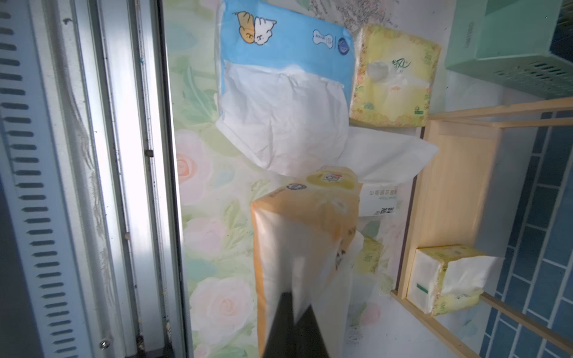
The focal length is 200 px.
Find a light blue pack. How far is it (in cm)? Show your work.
Location: (269, 36)
Endpoints: (218, 45), (354, 57)
Span in the image = √((354 - 218)² + (57 - 45)²) = 137 px
Physical span ≈ 13.9 cm
Depth = focal length × physical span / span in the image = 200 × 13.9 / 137 = 20.3 cm
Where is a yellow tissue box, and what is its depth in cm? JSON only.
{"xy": [397, 57], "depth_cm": 24.2}
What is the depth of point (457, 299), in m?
0.332
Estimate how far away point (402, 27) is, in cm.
28.9
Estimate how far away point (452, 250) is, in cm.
35.0
